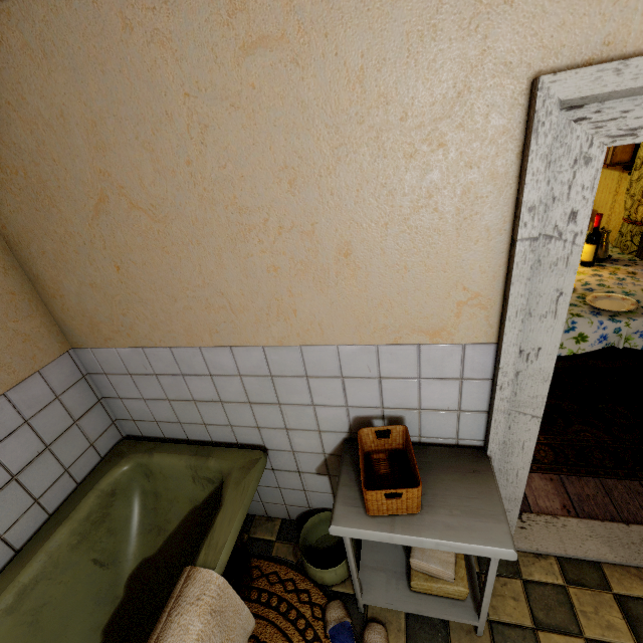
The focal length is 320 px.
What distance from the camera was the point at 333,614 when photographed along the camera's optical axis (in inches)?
67.6

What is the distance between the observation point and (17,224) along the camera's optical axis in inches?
57.4

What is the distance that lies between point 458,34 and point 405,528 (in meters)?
1.63

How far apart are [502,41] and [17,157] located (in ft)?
5.74

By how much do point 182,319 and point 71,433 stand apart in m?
1.00

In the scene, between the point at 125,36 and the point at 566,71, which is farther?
the point at 125,36

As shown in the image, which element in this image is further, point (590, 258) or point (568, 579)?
point (590, 258)

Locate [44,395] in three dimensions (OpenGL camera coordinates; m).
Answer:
(-1.44, -0.38, -1.67)

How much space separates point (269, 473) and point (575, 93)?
219cm

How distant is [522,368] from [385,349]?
0.55 m

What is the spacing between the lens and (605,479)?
2.17 meters

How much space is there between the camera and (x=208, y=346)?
1589mm

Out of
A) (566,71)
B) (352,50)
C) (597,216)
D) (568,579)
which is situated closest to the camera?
(566,71)

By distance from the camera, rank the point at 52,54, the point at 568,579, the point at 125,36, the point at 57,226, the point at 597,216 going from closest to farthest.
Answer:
the point at 125,36 < the point at 52,54 < the point at 57,226 < the point at 568,579 < the point at 597,216

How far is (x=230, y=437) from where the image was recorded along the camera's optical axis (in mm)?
1926

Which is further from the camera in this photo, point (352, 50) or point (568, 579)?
point (568, 579)

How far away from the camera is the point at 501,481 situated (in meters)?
1.63

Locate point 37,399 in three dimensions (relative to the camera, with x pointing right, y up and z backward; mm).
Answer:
(-1447, -397, -1639)

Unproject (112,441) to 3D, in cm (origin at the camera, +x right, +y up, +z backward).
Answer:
(-133, -76, -204)

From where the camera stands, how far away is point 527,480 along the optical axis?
2240 mm

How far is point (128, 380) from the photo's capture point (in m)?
1.85

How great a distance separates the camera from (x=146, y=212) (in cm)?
129

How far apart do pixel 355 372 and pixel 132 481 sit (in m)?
1.58
